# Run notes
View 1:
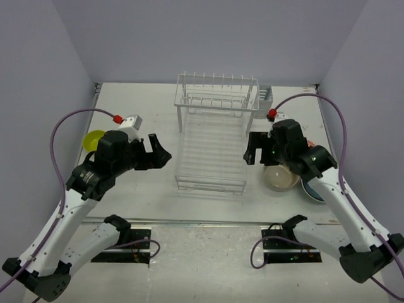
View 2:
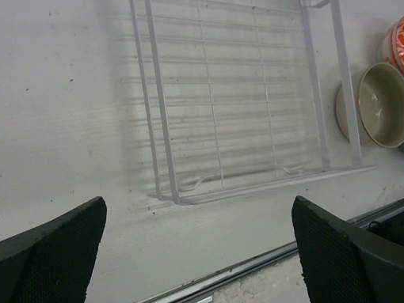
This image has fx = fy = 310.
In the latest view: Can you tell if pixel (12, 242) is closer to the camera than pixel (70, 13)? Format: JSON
{"answer": true}
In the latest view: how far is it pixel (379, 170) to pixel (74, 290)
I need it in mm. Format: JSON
{"answer_mm": 601}
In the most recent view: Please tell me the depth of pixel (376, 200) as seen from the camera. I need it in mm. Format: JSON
{"answer_mm": 565}
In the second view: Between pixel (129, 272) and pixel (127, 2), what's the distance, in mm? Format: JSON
{"answer_mm": 331}
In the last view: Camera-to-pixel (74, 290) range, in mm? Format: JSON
{"answer_mm": 115}
